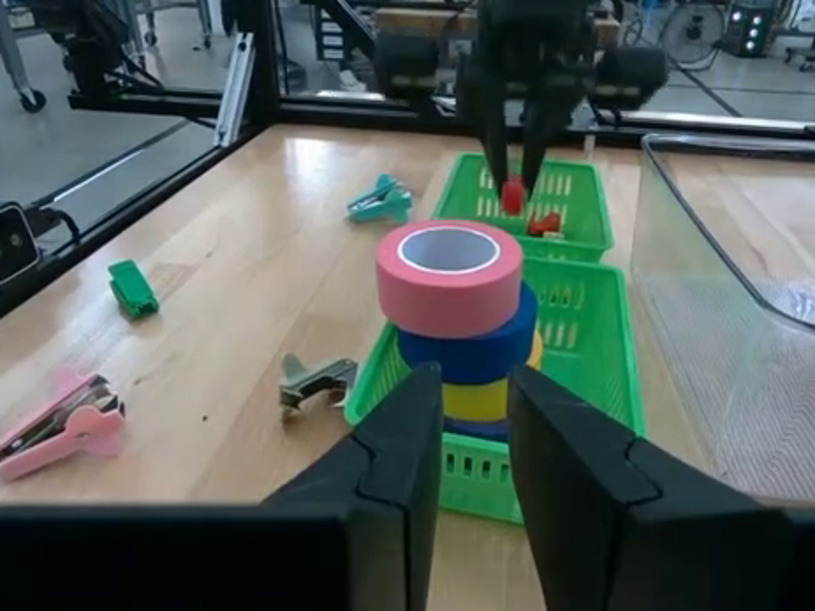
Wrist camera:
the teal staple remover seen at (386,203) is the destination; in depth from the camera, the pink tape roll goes farther
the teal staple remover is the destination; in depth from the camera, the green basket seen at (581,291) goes farther
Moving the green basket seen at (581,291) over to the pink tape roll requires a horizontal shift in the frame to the left.
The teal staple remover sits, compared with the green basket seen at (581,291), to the left in the photo.
